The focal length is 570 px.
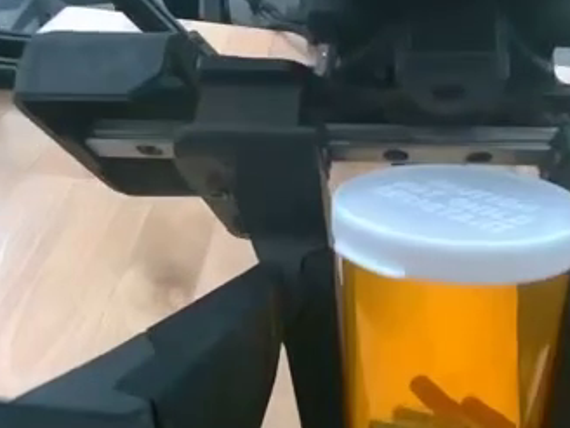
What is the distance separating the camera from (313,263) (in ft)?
0.384

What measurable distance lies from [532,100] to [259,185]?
0.213 feet

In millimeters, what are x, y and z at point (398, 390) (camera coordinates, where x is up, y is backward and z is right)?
(-29, -92, 19)

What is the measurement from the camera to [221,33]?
61.7 cm

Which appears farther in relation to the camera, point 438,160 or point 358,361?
point 438,160

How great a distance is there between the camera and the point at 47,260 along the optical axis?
0.366 meters

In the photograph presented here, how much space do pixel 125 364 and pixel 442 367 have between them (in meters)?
0.047

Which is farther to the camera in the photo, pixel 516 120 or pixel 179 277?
pixel 179 277

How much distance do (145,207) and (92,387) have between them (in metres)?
0.349

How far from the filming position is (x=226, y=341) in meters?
0.081

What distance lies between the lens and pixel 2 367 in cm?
30.8

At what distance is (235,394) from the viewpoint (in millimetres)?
86

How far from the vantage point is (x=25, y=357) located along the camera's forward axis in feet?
1.024

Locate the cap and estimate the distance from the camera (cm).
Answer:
[459, 223], 8.6 cm

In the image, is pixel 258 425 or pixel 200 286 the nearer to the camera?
pixel 258 425

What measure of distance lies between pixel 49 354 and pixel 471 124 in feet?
0.872

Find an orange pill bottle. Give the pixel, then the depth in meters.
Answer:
[450,366], 0.086 meters

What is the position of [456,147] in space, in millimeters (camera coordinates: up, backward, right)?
(15, -123, 39)

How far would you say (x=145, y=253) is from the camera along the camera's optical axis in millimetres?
372
